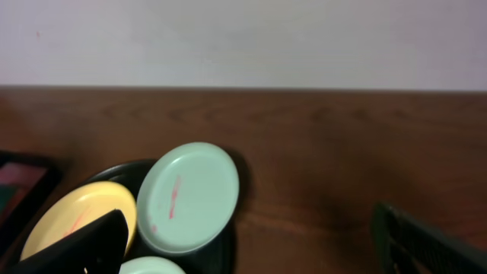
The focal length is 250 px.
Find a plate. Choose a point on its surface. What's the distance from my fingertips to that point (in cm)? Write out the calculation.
Where the fingertips would meet: at (240, 226), depth ≈ 9.5 cm
Plate: at (188, 192), depth ≈ 42.8 cm
Ahead = object depth - fingertip depth = 42.8 - 9.5 = 33.3 cm
Right of the fingertips ≈ -9.2 cm
Down from the fingertips ≈ 6.4 cm
Straight-line distance = √(ahead² + right² + down²) = √(33.3² + (-9.2)² + 6.4²) = 35.1 cm
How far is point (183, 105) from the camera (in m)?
0.62
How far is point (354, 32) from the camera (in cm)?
47.7
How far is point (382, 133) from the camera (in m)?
0.48
